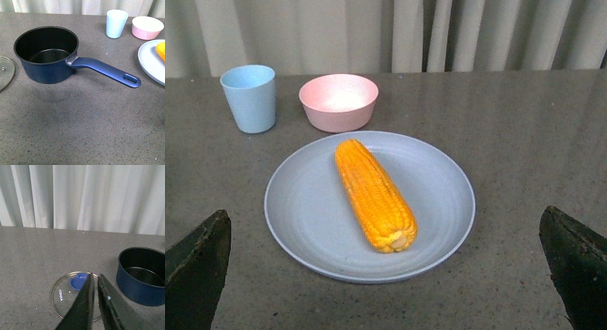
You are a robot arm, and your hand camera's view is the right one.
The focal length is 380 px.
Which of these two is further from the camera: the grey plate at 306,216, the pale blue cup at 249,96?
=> The pale blue cup
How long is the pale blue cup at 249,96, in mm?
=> 103mm
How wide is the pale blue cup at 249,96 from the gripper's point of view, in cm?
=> 6.7cm
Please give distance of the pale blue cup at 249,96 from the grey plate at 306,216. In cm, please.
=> 19.6cm
